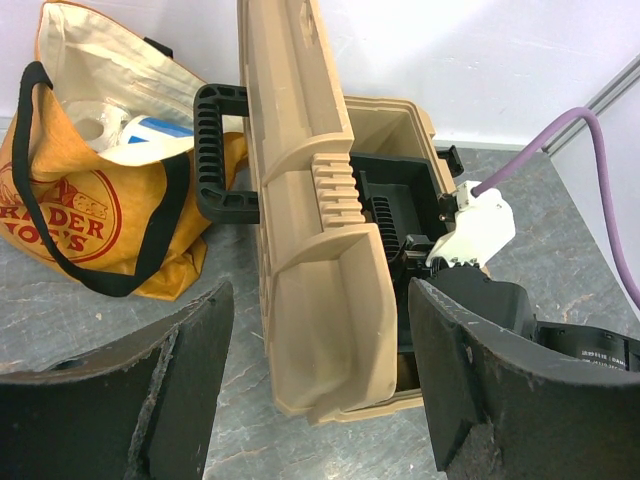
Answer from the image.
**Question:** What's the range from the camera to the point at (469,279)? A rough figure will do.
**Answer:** 28cm

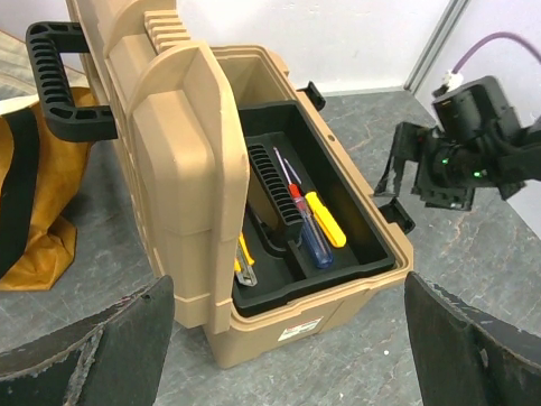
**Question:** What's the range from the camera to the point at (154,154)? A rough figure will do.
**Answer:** 23cm

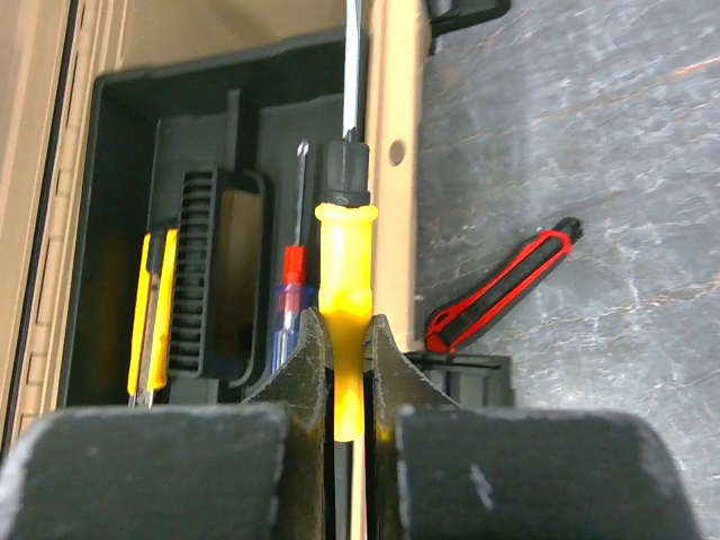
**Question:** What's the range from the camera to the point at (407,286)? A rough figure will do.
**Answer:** 22cm

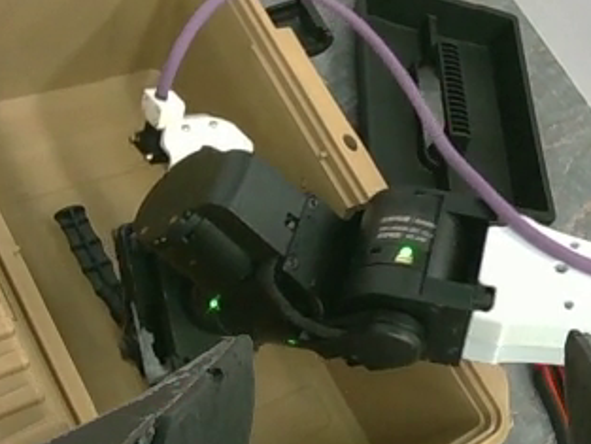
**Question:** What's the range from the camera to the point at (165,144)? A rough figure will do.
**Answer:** 45cm

